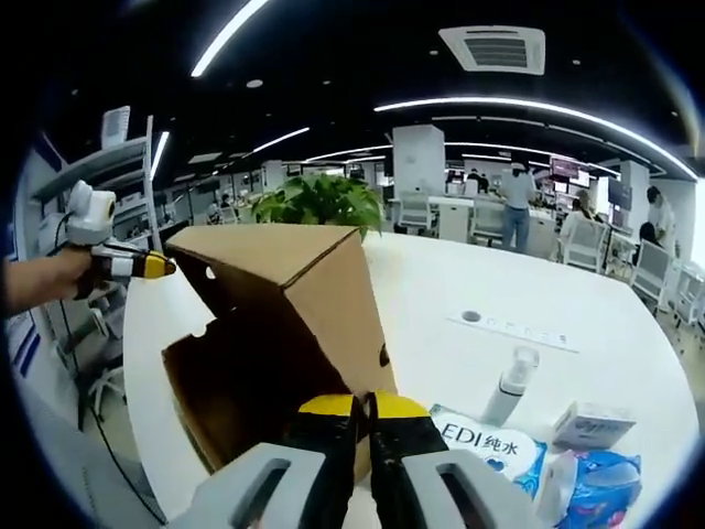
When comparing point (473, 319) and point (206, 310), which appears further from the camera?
point (206, 310)

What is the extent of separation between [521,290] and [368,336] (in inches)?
23.40

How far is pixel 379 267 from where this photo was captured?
72.6 centimetres

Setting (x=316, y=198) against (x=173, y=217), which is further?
(x=173, y=217)

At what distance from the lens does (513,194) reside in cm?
211.2

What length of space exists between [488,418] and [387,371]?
0.180 metres

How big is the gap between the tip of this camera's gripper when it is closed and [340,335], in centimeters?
5.4

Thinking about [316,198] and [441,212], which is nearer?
[316,198]

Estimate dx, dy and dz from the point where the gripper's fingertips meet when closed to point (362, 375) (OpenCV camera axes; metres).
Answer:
(-0.012, -0.011, -0.023)

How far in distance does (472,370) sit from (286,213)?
0.573 m

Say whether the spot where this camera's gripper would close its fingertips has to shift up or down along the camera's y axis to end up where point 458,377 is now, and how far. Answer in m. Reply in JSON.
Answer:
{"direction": "down", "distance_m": 0.083}

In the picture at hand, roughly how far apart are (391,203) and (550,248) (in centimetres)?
251.5

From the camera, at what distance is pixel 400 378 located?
1.025 feet

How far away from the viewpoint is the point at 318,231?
0.098 meters

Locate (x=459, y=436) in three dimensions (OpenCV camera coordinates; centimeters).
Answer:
(8.3, 13.5, 15.8)

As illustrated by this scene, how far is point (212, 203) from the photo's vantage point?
502.4cm

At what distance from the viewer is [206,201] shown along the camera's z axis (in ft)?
16.345

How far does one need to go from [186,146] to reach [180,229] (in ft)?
11.906

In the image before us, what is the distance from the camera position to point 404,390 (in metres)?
0.292

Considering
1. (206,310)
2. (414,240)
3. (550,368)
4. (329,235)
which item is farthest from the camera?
(414,240)

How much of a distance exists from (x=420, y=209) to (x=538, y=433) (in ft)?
10.888

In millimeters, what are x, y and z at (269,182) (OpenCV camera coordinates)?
(-2687, -2821, 5728)

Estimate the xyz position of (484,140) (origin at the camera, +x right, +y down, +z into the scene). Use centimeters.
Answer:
(312.7, -373.4, 469.8)

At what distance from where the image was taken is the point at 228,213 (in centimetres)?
480.5

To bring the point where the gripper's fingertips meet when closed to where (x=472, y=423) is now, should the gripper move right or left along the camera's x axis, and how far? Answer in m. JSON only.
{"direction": "right", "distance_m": 0.089}

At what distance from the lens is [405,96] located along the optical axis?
3.174 m

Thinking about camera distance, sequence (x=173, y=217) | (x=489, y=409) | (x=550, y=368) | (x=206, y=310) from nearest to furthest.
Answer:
(x=489, y=409) → (x=550, y=368) → (x=206, y=310) → (x=173, y=217)
